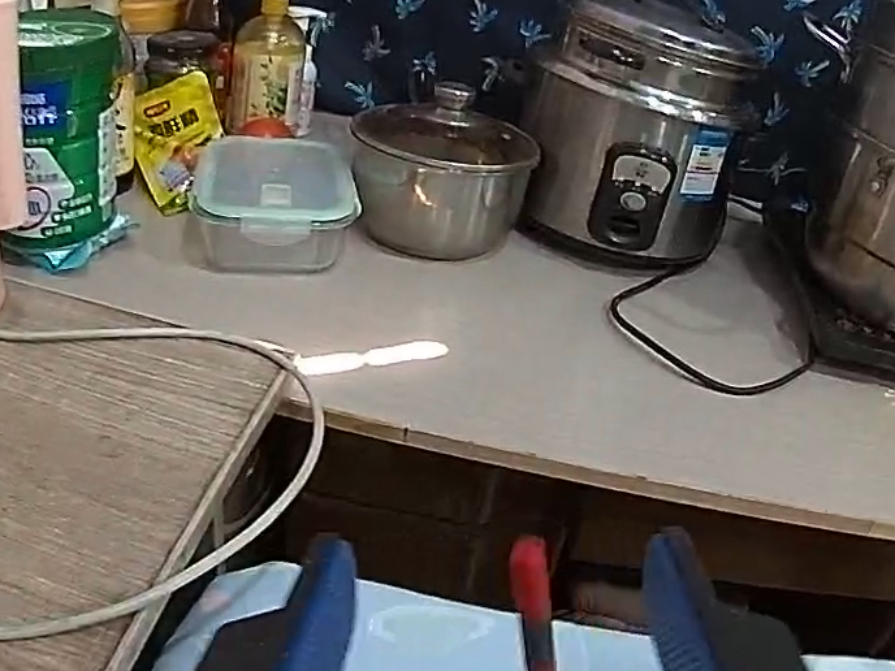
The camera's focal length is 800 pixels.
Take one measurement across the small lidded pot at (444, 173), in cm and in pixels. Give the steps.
Real size ≈ 16.8 cm
Opposite edges: (433, 94), (463, 260)
Size in the image = √((463 − 433)² + (260 − 94)²) = 169 px
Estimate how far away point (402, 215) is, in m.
0.744
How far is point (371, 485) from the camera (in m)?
0.700
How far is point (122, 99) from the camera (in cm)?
70.7
